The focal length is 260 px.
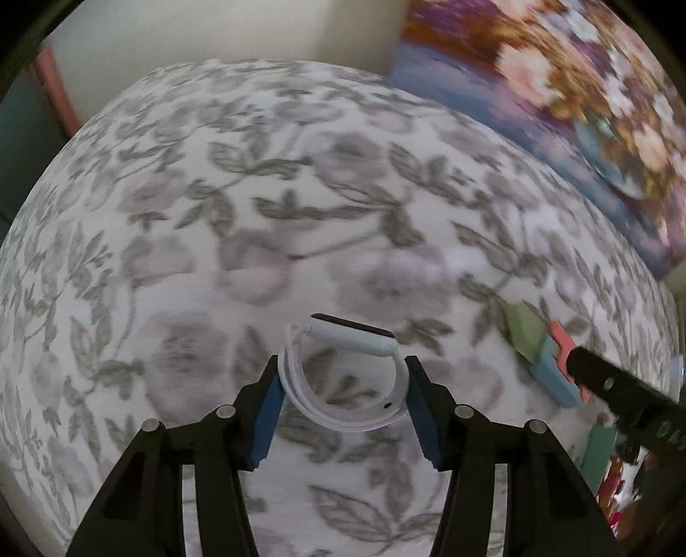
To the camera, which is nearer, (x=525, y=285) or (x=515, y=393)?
(x=515, y=393)

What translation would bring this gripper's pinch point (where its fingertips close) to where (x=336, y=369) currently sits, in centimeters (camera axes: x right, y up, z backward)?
(-0.2, -0.5, -0.4)

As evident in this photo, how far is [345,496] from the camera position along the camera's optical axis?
111mm

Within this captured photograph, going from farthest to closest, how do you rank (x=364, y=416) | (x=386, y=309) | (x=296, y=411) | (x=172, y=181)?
1. (x=172, y=181)
2. (x=386, y=309)
3. (x=296, y=411)
4. (x=364, y=416)

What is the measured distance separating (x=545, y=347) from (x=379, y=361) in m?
0.110

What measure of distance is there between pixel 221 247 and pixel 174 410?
4.06 inches

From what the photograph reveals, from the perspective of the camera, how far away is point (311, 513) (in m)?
0.105

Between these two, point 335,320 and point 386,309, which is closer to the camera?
point 335,320

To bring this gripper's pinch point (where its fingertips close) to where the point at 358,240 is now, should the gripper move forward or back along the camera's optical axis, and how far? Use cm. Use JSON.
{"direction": "forward", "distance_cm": 3.0}

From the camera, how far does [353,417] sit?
10.3 cm

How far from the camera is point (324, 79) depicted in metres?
0.237

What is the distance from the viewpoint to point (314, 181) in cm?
17.5

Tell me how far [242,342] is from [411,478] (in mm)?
121

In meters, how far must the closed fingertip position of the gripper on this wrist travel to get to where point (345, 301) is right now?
0.035

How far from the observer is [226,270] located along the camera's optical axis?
0.146 meters

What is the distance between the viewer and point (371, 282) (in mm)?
151

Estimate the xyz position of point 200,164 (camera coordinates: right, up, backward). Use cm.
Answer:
(-11.7, 10.8, -17.7)

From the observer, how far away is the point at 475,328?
5.84 inches

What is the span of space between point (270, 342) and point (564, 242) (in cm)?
27.0

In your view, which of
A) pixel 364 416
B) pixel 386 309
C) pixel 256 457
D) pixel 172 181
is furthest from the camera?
pixel 172 181

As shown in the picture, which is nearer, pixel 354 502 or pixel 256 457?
pixel 256 457

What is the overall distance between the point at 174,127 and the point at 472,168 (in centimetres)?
30.4

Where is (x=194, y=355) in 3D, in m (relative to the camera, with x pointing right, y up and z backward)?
(-0.083, -0.034, -0.129)

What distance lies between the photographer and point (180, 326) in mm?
133

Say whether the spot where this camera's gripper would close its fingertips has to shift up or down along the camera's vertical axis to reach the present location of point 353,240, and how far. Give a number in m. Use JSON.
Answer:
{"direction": "up", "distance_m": 0.068}

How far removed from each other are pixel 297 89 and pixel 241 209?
7.18 inches

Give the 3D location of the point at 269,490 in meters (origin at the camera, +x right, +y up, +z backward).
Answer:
(-0.038, -0.105, -0.108)
